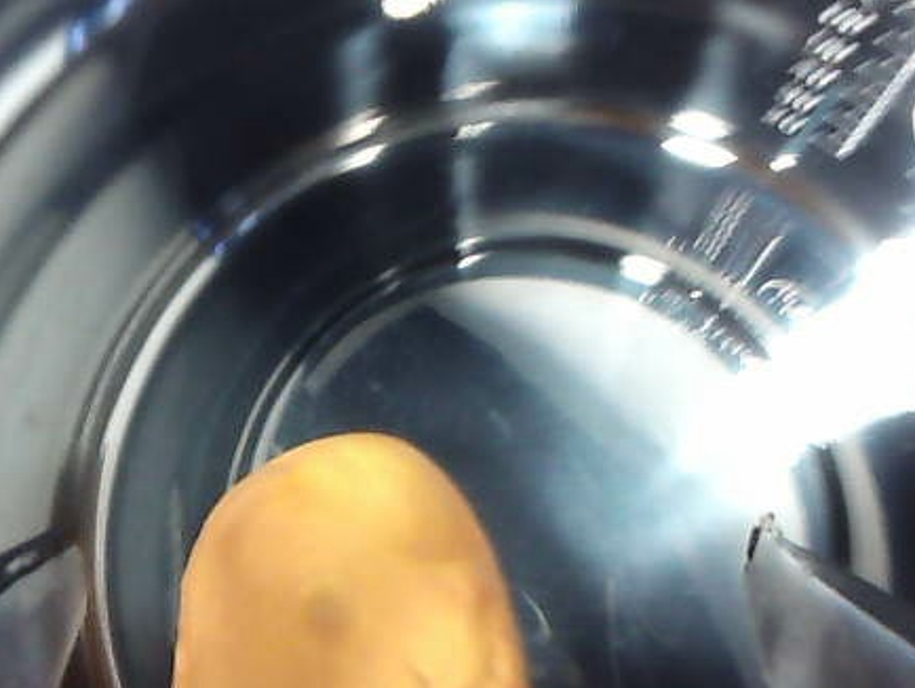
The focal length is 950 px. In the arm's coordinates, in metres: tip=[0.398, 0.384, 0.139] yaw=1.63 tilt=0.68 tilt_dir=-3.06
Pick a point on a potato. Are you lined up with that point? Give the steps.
Potato: pixel (348, 657)
Where the gripper would land, going straight down: (417, 559)
Offset right in the image: about -0.010 m
Offset up in the image: about -0.013 m
Image right, in the arm's axes = (cos(yaw), sin(yaw)) = (cos(1.63), sin(1.63)) = (-0.059, 0.998)
Image up, in the arm's axes = (-sin(yaw), cos(yaw)) = (-0.998, -0.059)
Move = offset right * image right + offset up * image up = -0.010 * (-0.059, 0.998) + (-0.013) * (-0.998, -0.059) = (0.014, -0.009) m
New position = tip + move = (0.398, 0.384) + (0.014, -0.009) = (0.412, 0.375) m
Distance to move = sqrt(0.014^2 + (-0.009)^2) = 0.017 m
Lined up (within 0.02 m)? 0.017 < 0.02, so yes
